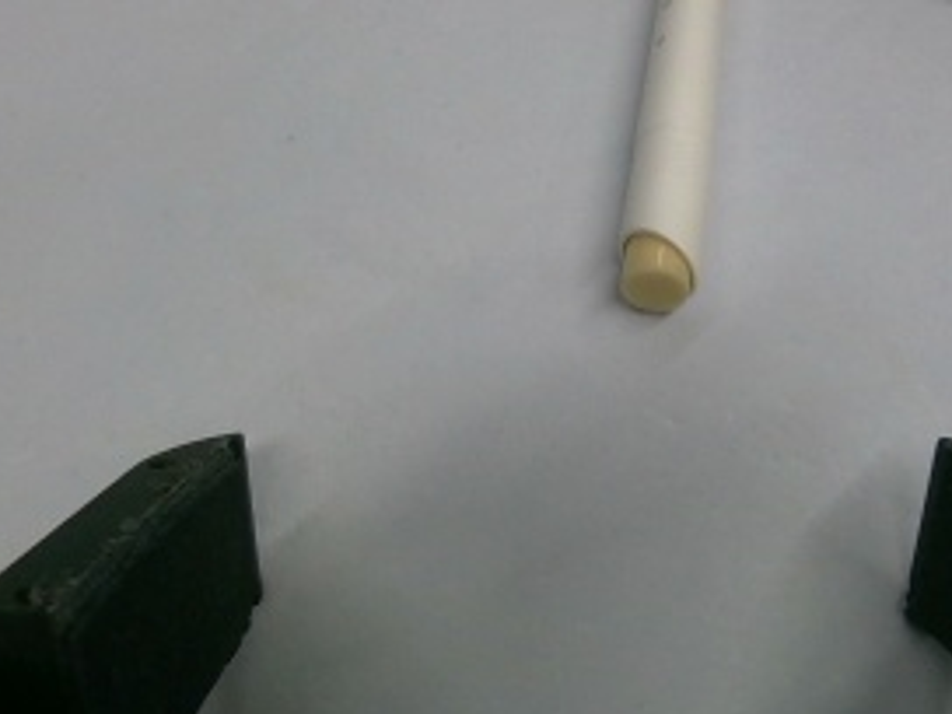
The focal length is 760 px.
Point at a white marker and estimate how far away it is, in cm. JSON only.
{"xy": [670, 148], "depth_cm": 12.7}
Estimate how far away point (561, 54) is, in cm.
14.8
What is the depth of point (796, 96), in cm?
14.4
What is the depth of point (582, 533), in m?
0.107
